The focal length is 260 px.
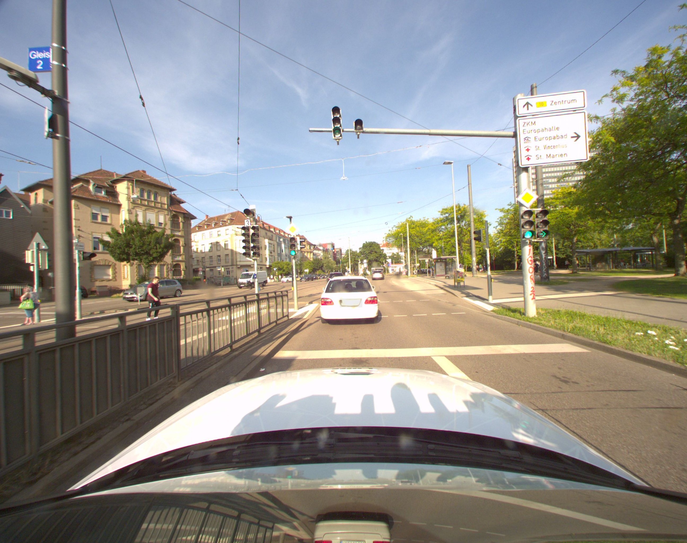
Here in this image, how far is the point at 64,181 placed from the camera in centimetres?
210

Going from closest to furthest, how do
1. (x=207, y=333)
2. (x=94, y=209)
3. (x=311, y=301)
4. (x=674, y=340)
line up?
(x=207, y=333), (x=674, y=340), (x=311, y=301), (x=94, y=209)

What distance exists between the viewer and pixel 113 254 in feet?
93.6

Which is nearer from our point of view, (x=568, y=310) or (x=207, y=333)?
(x=207, y=333)

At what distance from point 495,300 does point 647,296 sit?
4815mm

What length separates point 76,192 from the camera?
7.23 feet

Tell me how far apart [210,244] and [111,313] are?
7278cm

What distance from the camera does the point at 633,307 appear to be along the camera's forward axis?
757cm

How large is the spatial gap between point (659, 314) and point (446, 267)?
25244mm

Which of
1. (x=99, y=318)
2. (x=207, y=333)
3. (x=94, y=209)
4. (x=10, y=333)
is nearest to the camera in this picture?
(x=10, y=333)

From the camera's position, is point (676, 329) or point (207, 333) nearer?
point (207, 333)

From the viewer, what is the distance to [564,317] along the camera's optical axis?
22.3 ft

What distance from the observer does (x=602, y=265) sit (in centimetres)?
4001

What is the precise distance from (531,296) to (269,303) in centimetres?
1149

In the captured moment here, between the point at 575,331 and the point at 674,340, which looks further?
the point at 575,331

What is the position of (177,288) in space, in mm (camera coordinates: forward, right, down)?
(21777, -14427, 1531)

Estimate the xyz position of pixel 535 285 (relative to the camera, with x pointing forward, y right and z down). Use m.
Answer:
(16.17, 11.80, 0.99)

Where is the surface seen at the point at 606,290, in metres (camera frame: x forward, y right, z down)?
(11.70, 11.73, 0.94)

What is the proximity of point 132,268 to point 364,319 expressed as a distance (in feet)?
136

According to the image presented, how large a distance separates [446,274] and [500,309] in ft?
76.8

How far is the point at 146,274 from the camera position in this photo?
30526 millimetres

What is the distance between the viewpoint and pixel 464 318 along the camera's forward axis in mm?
8070

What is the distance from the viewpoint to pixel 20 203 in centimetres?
4411
